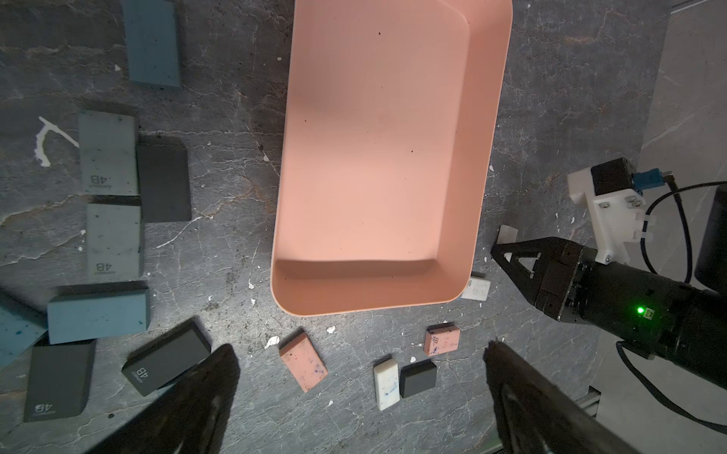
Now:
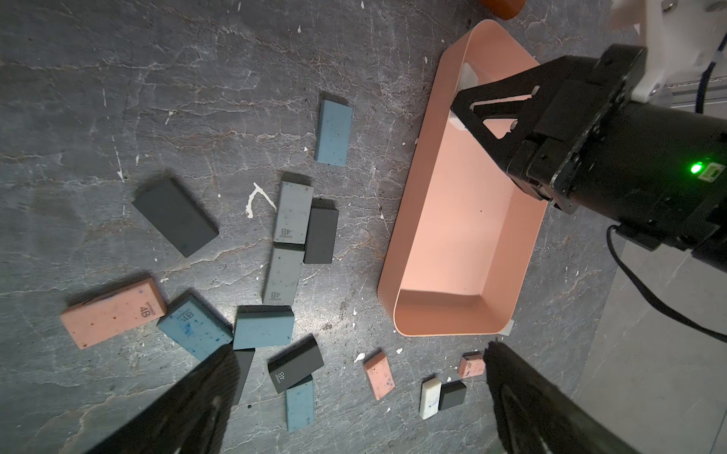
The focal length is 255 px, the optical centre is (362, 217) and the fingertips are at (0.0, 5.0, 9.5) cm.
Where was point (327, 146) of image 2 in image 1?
[141, 58]
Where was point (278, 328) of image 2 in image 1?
[120, 311]
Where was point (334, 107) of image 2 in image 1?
[140, 2]
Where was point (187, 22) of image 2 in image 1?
out of view
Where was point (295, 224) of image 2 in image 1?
[112, 169]
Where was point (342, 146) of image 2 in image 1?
[168, 57]
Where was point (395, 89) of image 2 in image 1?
out of view
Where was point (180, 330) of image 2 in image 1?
out of view
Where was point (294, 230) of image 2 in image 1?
[113, 178]
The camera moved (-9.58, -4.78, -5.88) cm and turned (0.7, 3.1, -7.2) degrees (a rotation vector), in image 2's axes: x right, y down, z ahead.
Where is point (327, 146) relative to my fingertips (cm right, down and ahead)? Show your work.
In image 1: (141, 58)
Lens distortion: small
Corrected for the turn = (141, 58) rotated by (-0.7, -3.1, 7.2) degrees = (141, 27)
Shift in x = 141 − 327 = -186 px
Pixels from centre = 141 − 362 = -221 px
Depth = (focal length × move right − pixels from centre × move ahead) ÷ shift = (255 × (-9.58) − (-221) × (-5.88)) ÷ (-186) = (-2442.9 − 1299.48) ÷ (-186) = -3742.38 ÷ (-186) = 20.1 cm
Right of the camera ≈ -2.7 cm
Down from the camera ≈ -5.2 cm
From the fingertips = (right, down, depth) − fingertips = (-2.7, -5.2, 20.1) − (0.0, 5.0, 9.5) = (-2.7, -10.2, 10.6) cm
If I closed now, would that point be between the fingertips? no
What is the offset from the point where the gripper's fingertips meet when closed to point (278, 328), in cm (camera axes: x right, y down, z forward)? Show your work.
In image 1: (120, 311)
Lens distortion: small
Corrected for the turn = (120, 311) rotated by (-0.7, -3.1, 7.2) degrees = (80, 286)
Shift in x = 80 − 278 = -198 px
Pixels from centre = 80 − 362 = -282 px
Depth = (focal length × move right − pixels from centre × move ahead) ÷ shift = (255 × (-9.58) − (-282) × (-5.88)) ÷ (-198) = (-2442.9 − 1658.16) ÷ (-198) = -4101.06 ÷ (-198) = 20.7 cm
Right of the camera ≈ -6.9 cm
Down from the camera ≈ 8.5 cm
From the fingertips = (right, down, depth) − fingertips = (-6.9, 8.5, 20.7) − (0.0, 5.0, 9.5) = (-6.9, 3.5, 11.2) cm
If I closed now, would that point be between the fingertips? no
